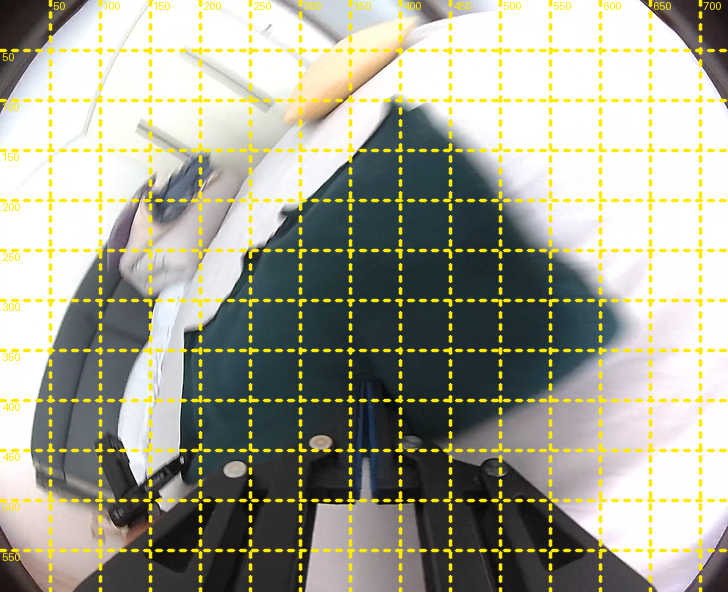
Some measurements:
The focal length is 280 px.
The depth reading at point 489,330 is nine centimetres.
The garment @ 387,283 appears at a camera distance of thirteen centimetres.
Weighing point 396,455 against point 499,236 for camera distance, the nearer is point 396,455.
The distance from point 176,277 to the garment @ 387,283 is one hundred thirty centimetres.
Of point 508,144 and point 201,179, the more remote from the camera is point 201,179.
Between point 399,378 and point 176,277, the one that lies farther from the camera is point 176,277.
